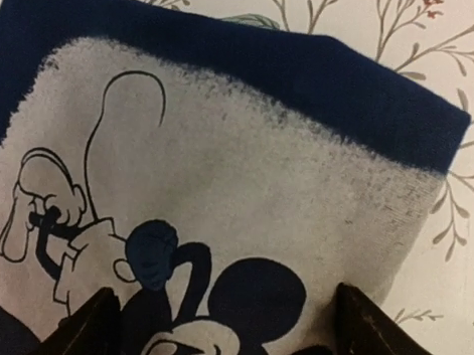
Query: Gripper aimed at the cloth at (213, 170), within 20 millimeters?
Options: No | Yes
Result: No
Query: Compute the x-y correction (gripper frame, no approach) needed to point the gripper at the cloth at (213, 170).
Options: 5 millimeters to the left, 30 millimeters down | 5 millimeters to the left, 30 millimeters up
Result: 5 millimeters to the left, 30 millimeters up
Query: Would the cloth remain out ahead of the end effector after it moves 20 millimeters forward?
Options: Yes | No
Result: Yes
